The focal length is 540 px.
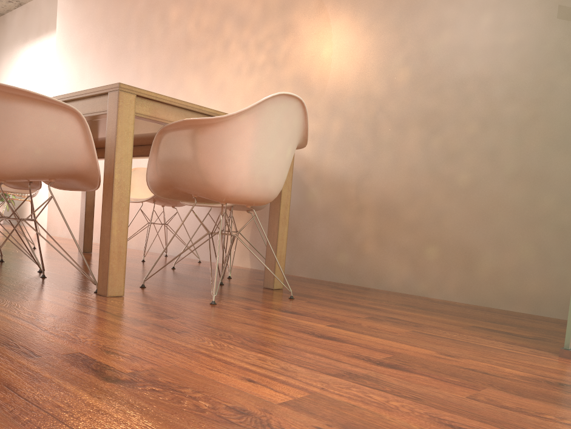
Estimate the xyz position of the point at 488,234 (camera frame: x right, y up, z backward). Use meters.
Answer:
(1.06, -0.11, -2.82)

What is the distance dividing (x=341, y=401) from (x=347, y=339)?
0.61 m

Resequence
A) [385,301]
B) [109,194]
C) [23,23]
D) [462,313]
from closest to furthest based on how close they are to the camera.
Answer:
[109,194] → [462,313] → [385,301] → [23,23]

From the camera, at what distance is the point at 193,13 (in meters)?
4.59

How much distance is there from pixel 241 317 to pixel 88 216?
265 cm

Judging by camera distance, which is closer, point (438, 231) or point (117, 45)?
point (438, 231)

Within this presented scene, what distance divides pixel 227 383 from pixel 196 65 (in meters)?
3.83

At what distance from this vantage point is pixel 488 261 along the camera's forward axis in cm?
280

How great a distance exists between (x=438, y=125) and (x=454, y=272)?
0.82 m

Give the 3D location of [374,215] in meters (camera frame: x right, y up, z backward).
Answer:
(0.54, -0.01, -3.28)

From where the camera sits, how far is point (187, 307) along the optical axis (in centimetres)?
196

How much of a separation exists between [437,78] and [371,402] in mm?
2444

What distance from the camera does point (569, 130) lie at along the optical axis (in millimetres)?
2614

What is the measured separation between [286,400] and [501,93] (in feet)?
7.75

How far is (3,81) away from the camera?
9029mm

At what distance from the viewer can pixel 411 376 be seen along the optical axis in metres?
1.25

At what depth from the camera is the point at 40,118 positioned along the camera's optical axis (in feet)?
6.32

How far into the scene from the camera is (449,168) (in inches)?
118

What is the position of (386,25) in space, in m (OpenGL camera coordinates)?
(0.60, 1.12, -3.34)

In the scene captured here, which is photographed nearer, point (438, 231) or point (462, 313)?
point (462, 313)

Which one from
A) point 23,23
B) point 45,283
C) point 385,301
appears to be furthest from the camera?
point 23,23

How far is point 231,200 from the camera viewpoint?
2.26 m

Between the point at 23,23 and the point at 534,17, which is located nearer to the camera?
the point at 534,17
